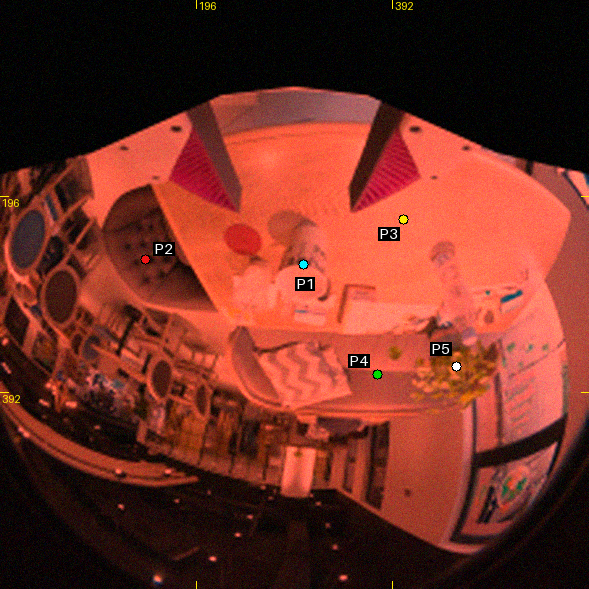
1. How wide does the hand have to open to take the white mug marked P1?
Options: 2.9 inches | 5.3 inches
2.9 inches
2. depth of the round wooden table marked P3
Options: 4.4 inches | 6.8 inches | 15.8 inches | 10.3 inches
15.8 inches
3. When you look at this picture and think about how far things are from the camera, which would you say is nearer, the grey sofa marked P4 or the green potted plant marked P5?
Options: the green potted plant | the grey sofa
the green potted plant
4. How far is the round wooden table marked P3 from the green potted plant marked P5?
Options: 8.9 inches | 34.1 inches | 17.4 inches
17.4 inches
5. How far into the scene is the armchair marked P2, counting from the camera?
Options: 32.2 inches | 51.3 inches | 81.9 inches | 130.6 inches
32.2 inches
